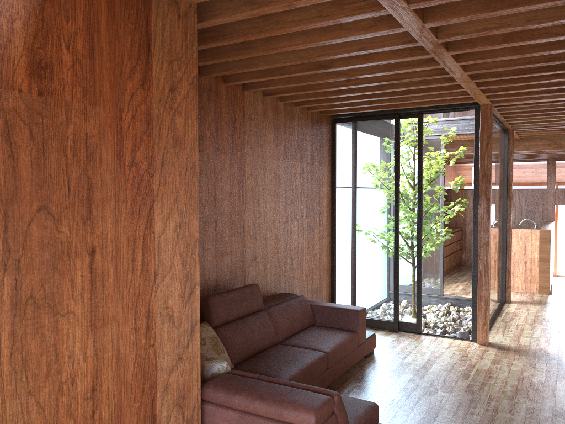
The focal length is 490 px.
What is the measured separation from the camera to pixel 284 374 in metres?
3.11

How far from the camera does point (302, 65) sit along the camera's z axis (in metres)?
3.39

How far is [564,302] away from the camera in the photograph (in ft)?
21.5

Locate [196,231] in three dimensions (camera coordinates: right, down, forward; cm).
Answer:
(-42, 7, 220)

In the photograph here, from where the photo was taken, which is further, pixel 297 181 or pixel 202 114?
pixel 297 181

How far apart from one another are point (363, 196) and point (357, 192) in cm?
8

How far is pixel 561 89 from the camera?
4083 mm

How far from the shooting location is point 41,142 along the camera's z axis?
1546 mm

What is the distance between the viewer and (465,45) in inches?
113

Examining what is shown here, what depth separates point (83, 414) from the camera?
1.70m

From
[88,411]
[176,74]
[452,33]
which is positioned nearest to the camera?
[88,411]

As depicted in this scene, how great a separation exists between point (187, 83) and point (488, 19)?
1.59 m

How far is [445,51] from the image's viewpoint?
2.88 metres

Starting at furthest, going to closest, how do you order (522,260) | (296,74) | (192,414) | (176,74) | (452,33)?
1. (522,260)
2. (296,74)
3. (452,33)
4. (192,414)
5. (176,74)

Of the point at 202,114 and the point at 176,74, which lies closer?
the point at 176,74

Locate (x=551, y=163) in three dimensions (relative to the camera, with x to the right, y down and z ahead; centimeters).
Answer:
(487, -95, 914)

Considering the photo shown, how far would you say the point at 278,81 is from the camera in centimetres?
381

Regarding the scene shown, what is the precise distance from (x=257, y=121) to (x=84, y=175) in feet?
8.46

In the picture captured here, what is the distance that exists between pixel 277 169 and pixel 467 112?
3.53 meters

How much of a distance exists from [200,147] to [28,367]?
7.22 feet

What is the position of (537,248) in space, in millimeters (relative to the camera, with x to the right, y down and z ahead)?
(3571, 491, 7085)

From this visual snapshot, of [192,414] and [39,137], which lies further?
[192,414]

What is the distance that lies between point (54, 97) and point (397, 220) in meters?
4.00
